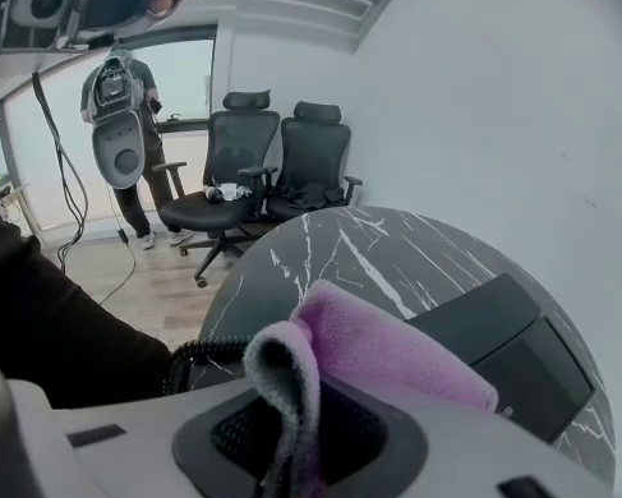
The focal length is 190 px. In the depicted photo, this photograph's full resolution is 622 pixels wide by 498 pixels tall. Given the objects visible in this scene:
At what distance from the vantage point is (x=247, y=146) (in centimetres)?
119.1

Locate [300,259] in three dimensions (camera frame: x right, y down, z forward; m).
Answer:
(-0.014, 0.015, 0.264)

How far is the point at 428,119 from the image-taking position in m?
0.767

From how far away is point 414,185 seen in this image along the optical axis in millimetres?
904

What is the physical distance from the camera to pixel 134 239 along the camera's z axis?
1.423m

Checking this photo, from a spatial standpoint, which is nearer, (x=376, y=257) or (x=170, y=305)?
(x=376, y=257)

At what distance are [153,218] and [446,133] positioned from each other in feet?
7.605

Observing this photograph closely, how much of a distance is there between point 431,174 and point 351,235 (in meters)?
0.727

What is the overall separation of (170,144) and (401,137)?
1.847 meters

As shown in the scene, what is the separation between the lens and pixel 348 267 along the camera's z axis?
26.5cm

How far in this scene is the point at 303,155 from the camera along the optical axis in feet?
4.621

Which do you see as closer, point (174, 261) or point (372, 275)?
point (372, 275)

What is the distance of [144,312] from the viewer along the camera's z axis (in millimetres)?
859

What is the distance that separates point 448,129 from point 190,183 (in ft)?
6.201

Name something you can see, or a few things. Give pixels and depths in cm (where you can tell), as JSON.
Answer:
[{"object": "person", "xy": [153, 152]}, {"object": "cloth", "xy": [381, 349], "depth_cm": 10.0}, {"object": "phone", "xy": [521, 344]}]

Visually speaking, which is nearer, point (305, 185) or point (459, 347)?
point (459, 347)

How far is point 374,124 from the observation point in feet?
3.774

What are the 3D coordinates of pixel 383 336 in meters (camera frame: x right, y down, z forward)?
(0.043, 0.050, 0.102)
